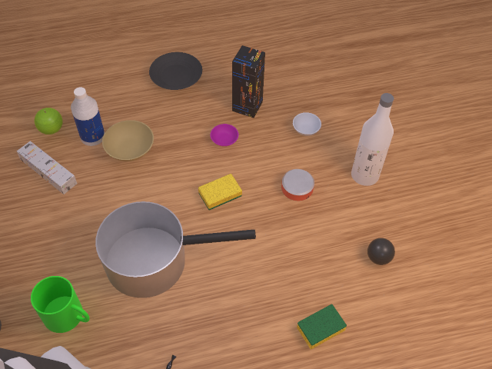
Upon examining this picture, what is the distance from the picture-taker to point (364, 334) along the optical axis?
4.706ft

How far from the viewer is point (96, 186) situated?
5.449 ft

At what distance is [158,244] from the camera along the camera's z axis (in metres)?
1.557

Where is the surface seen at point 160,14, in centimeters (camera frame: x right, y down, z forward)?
(-28.1, -55.9, 205.9)

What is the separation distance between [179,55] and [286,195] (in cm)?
59.6

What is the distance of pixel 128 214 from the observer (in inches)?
59.95

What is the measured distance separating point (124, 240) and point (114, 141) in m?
0.316

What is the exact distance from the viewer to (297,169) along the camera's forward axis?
165.9 cm

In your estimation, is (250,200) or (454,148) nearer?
(250,200)

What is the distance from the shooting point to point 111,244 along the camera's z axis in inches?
60.92

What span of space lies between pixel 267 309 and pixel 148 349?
0.941 ft

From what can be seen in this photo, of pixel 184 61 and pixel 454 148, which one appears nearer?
pixel 454 148

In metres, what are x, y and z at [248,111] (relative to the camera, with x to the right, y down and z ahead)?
(0.008, -0.209, 1.789)

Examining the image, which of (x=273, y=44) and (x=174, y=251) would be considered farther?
(x=273, y=44)

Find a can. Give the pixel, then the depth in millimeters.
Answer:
[297,184], 1630 millimeters

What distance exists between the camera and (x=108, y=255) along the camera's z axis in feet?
5.046

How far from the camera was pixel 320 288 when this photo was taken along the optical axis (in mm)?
1499

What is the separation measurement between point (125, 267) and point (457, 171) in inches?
36.18

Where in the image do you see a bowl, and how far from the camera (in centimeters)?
(127, 140), 174.7 centimeters
